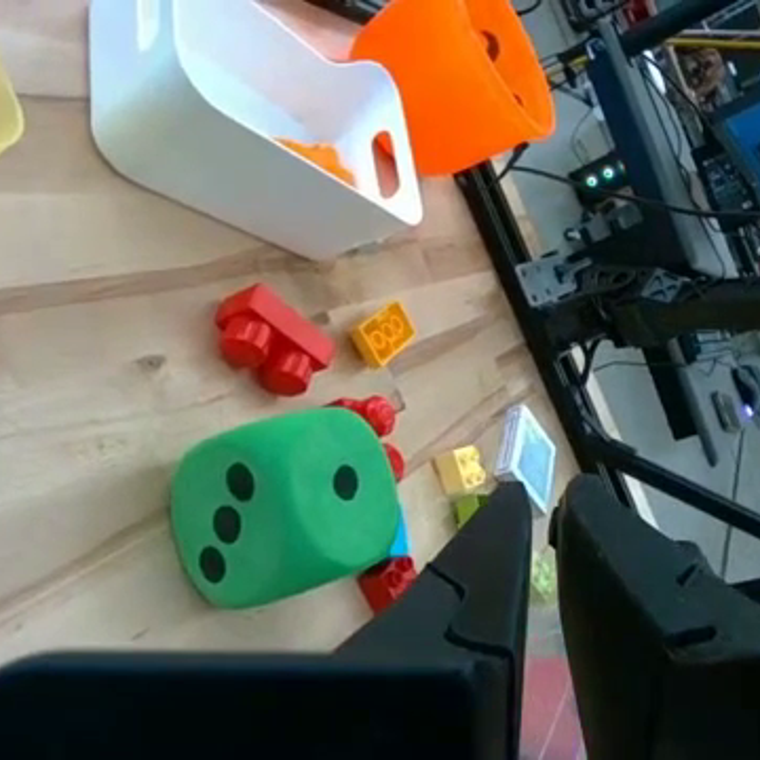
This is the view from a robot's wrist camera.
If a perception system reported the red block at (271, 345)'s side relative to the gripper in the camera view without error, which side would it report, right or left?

left

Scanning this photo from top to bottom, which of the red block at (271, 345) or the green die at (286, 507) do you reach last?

the green die

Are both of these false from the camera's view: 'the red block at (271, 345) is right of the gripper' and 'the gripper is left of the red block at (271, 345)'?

yes

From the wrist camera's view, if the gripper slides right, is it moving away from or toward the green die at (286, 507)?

away from

